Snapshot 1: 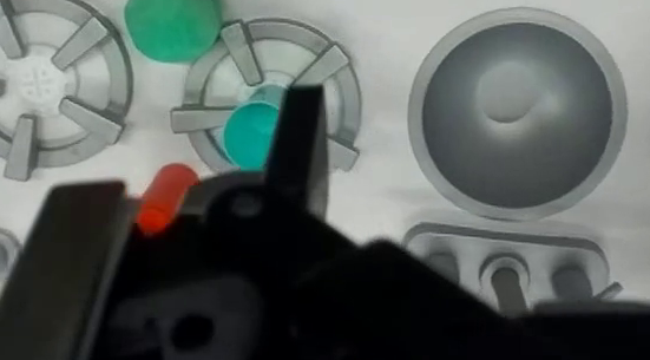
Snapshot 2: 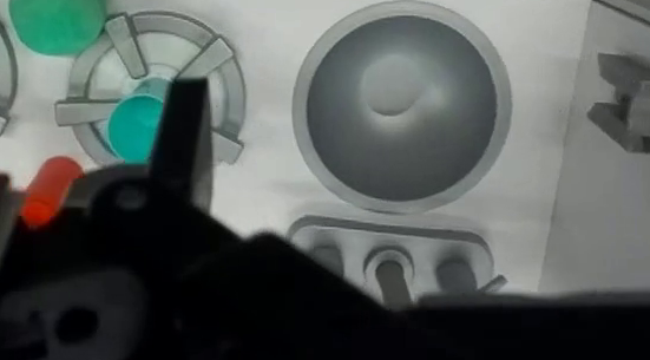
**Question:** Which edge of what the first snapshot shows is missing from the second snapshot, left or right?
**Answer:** Left

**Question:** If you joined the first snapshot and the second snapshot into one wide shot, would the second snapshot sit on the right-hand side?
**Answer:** Yes

